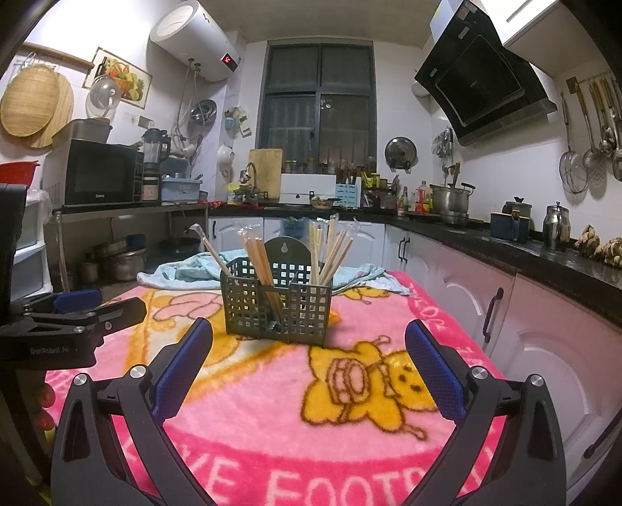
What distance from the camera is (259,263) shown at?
12.77 inches

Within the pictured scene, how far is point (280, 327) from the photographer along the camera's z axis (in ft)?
1.227

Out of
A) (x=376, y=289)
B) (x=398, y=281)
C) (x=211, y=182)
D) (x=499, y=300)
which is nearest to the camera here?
(x=499, y=300)

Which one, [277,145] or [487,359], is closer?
[487,359]

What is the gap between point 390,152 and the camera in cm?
190.0

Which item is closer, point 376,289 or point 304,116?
point 376,289

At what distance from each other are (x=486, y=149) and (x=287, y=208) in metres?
1.546

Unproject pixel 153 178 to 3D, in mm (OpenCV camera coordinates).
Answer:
(-813, -405, 1017)

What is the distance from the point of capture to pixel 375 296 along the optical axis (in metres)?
0.580

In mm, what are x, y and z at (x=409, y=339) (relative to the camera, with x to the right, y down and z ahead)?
(50, 42, 106)

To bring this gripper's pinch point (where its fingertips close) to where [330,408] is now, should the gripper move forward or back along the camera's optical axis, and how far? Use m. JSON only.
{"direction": "forward", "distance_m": 0.103}

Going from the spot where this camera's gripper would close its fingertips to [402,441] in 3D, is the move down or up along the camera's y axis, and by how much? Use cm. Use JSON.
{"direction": "down", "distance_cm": 15.4}

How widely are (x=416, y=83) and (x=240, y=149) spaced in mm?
1829

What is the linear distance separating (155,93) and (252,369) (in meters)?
1.884

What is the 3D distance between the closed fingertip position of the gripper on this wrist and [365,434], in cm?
17.1

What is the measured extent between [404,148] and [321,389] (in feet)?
6.930

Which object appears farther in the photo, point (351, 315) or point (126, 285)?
point (126, 285)

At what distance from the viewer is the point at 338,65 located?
6.302ft

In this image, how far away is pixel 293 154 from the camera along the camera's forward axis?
7.102ft

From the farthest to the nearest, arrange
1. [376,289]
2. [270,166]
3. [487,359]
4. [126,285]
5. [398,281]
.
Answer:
[270,166] → [126,285] → [398,281] → [376,289] → [487,359]

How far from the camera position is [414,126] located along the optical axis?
1837mm

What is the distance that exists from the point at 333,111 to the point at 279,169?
81.6cm

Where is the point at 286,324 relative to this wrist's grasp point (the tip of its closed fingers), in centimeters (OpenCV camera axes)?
(-3.6, 7.2, 23.5)

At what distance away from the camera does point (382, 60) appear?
5.730ft

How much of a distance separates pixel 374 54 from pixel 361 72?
0.917ft

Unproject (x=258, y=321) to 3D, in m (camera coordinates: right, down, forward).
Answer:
(-0.081, 0.107, 0.370)

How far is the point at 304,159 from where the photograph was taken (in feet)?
7.051
